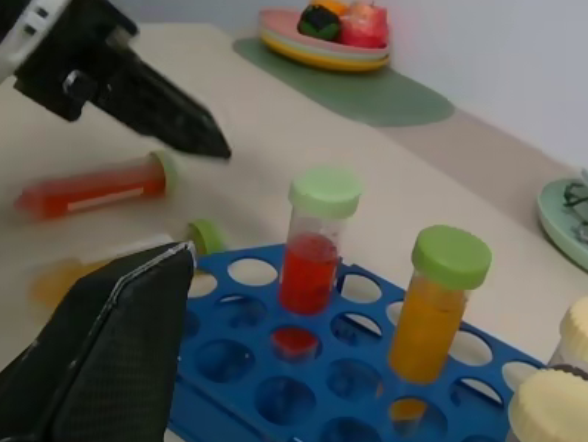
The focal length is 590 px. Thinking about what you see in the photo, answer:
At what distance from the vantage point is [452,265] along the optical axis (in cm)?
23.8

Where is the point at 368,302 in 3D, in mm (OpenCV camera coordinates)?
(45, 49, 349)

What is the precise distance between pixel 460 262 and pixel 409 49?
2.128 feet

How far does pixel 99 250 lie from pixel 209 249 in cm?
7.7

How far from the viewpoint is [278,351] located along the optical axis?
0.935ft

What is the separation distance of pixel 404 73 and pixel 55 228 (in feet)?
1.917

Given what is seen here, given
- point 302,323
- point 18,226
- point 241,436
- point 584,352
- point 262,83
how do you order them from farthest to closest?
point 262,83 > point 18,226 > point 302,323 > point 241,436 > point 584,352

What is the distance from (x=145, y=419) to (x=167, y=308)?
16mm

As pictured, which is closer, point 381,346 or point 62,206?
point 381,346

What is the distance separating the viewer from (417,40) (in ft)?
2.664

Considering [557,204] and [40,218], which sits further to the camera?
[557,204]

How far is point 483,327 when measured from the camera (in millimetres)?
386

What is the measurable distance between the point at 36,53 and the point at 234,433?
0.672ft

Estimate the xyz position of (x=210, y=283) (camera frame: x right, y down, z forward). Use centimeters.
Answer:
(-4.7, 3.5, 33.9)

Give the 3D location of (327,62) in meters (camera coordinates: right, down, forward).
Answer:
(0.044, -0.207, 0.766)

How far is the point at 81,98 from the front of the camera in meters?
0.315

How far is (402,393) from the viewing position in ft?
0.881

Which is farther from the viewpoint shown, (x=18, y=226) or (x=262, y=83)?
(x=262, y=83)

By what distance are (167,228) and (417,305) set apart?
8.87 inches

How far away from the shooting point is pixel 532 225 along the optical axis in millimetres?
527

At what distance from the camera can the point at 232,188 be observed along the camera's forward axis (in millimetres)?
489

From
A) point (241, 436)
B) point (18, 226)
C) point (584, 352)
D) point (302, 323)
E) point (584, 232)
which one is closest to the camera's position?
point (584, 352)

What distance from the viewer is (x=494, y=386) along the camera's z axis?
11.02 inches
